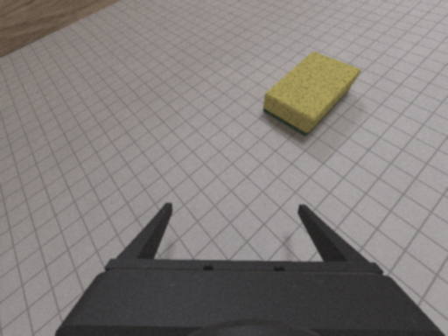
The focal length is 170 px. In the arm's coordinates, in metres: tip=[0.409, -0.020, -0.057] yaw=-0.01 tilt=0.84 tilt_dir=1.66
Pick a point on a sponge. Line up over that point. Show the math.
Sponge: pixel (309, 92)
Going straight down, the gripper lands at: (237, 216)
Gap right in the image ≈ 0.094 m
Gap up in the image ≈ 0.145 m
Image right, in the arm's axes = (cos(yaw), sin(yaw)) = (cos(-0.01), sin(-0.01)) = (1.000, -0.010)
Image up, in the arm's axes = (-sin(yaw), cos(yaw)) = (0.010, 1.000)
Move = gap right · image right + gap up · image up = 0.094 · (1.000, -0.010) + 0.145 · (0.010, 1.000) = (0.095, 0.144) m
Goal = tip + move = (0.409, -0.020) + (0.095, 0.144) = (0.504, 0.124) m
Distance to move = √(0.095² + 0.144²) = 0.173 m
Lined up before moving (within 0.02 m)? 0.173 ≥ 0.02, so no
